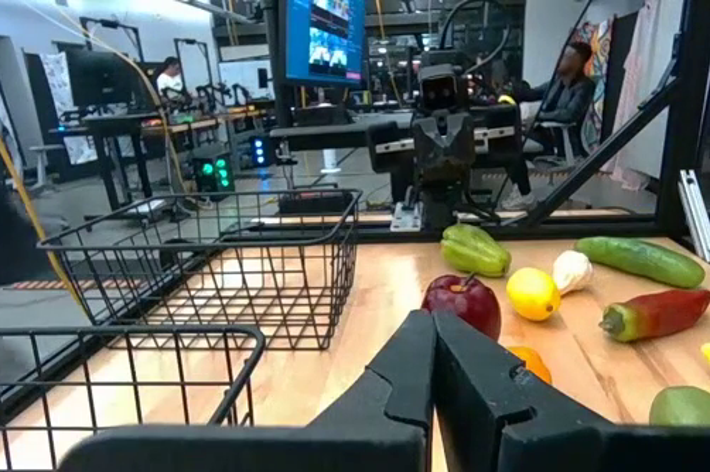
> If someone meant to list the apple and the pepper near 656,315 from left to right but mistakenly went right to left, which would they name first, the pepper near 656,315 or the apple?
The pepper.
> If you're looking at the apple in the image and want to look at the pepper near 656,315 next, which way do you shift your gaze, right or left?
Right.
